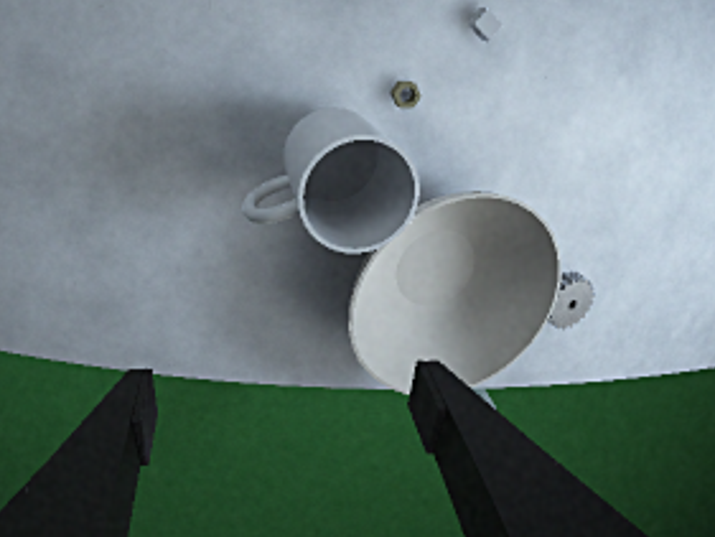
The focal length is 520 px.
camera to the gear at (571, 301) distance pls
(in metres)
0.50 m or so.
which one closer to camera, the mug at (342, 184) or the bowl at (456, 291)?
The mug is closer.
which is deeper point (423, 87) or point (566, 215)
That would be point (566, 215).
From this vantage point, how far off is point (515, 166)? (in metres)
Around 0.43 m.
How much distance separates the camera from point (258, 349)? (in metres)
Looks like 0.46 m.
